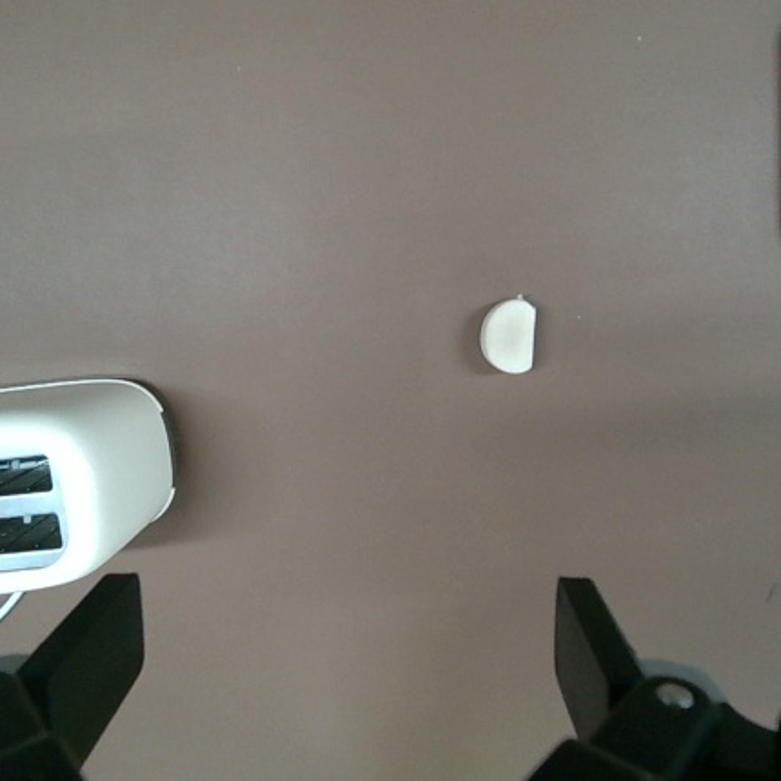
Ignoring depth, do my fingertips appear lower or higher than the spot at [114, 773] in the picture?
In the picture, the fingertips appear higher than the spot at [114, 773].

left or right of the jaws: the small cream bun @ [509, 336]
I'm going with right.

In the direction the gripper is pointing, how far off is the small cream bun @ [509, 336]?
That'd be 430 millimeters.

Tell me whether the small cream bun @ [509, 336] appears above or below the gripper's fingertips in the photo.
In the photo, the small cream bun @ [509, 336] is above the gripper's fingertips.

